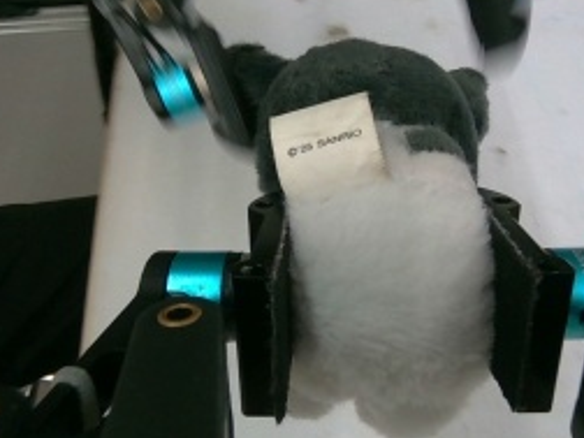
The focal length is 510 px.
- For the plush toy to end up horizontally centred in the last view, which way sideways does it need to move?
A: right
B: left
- B
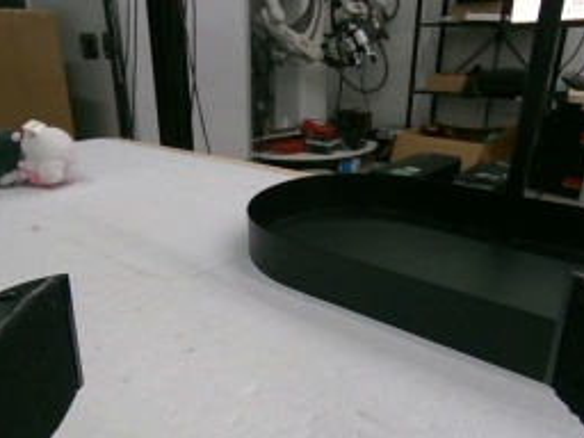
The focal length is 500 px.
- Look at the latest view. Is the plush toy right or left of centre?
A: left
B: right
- A
